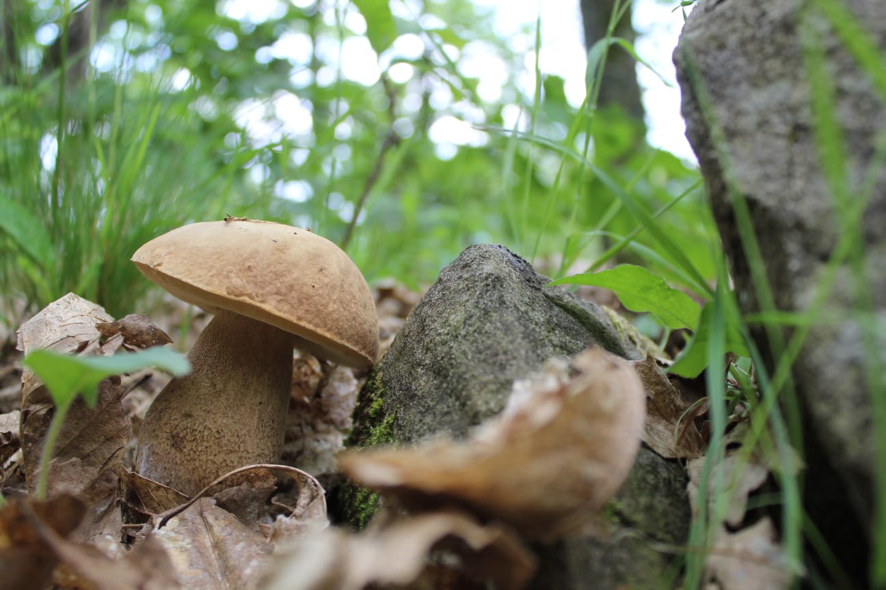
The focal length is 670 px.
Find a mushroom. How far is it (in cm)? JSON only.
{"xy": [246, 341], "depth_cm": 31.2}
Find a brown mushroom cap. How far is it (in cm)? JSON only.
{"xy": [270, 282], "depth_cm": 26.2}
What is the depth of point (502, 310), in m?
0.259
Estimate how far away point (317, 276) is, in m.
0.273
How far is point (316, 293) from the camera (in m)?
0.270
